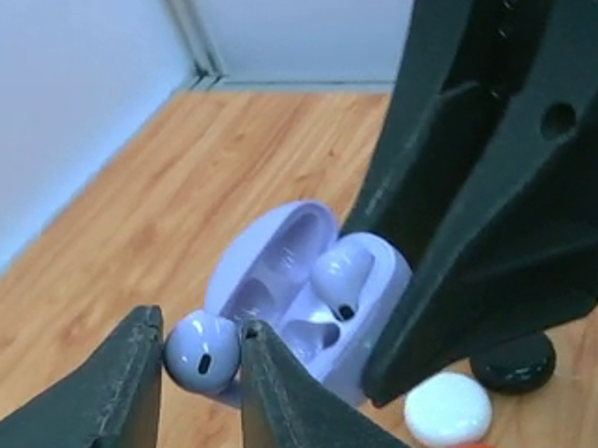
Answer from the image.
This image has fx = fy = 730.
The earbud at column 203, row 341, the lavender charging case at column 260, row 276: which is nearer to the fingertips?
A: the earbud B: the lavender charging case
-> A
